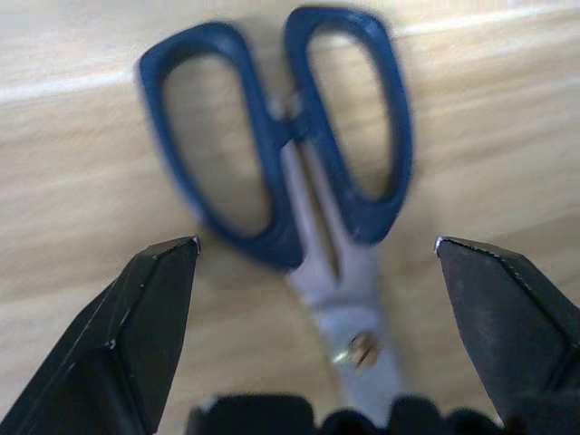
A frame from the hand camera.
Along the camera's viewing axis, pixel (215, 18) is 11.3 centimetres out.
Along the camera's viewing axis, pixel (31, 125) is 10.3 centimetres out.
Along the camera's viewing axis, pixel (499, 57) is 13.4 centimetres out.
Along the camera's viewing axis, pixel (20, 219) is 10.1 centimetres out.
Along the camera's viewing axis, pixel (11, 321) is 9.9 centimetres out.
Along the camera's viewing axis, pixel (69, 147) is 10.4 centimetres out.
